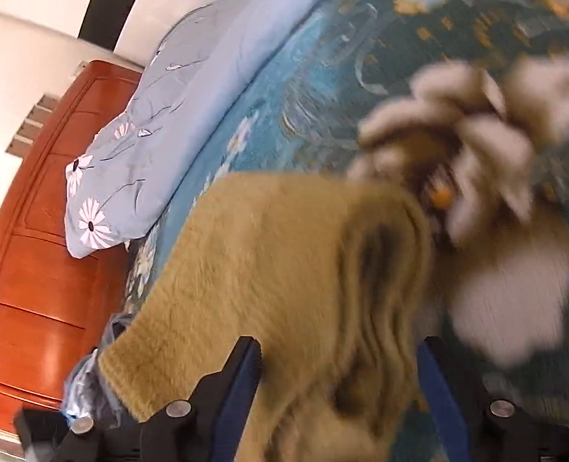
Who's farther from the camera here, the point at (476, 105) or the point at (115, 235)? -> the point at (115, 235)
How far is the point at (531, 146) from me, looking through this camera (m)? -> around 0.097 m
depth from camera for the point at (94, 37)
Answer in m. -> around 1.486 m
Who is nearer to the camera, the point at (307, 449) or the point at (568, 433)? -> the point at (568, 433)
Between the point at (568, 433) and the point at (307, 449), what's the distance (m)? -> around 0.089 m
